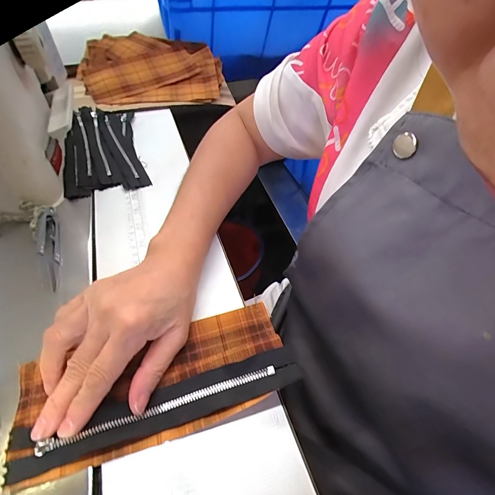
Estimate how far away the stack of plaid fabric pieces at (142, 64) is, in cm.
55.5
